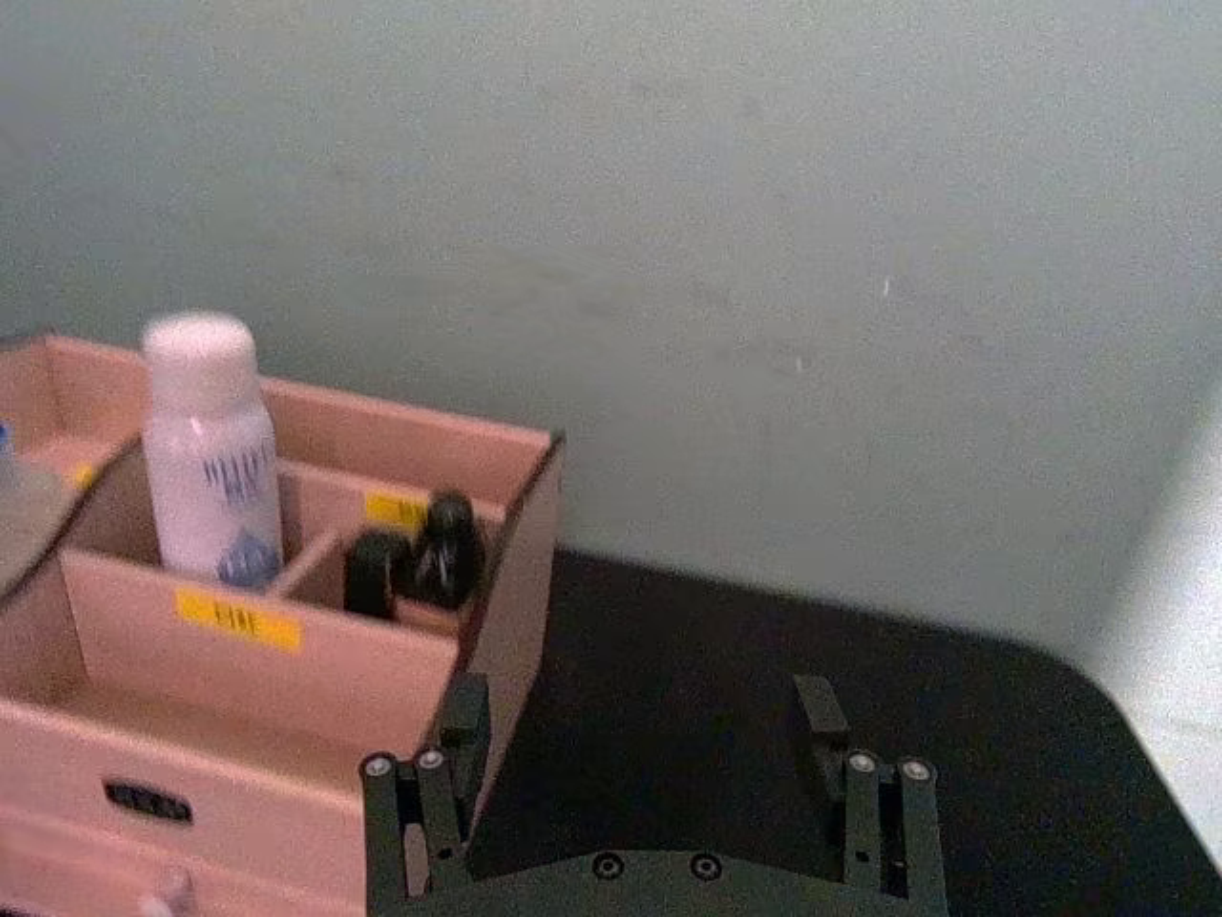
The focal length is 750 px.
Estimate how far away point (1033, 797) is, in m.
0.370
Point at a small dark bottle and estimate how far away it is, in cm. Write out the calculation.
Location: (447, 553)
Edges: (438, 604), (465, 496)
Apparent size = √((465 - 438)² + (604 - 496)²) = 111 px
True size ≈ 4.1 cm
Distance from the camera = focal length · true size / apparent size = 750 · 4.1 / 111 = 27.7 cm
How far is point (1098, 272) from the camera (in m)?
0.390
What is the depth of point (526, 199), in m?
0.425
